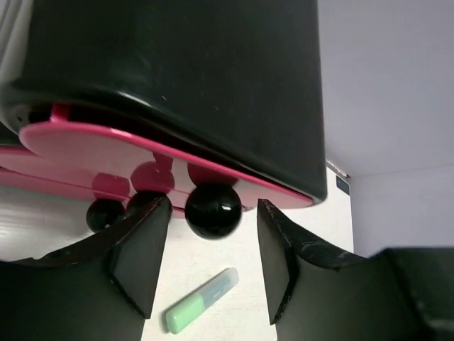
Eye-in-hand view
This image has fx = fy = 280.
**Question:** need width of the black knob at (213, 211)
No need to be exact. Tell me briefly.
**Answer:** The black knob at (213, 211): about 29 millimeters.

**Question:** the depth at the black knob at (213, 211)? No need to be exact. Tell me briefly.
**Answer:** Estimated at 138 millimeters.

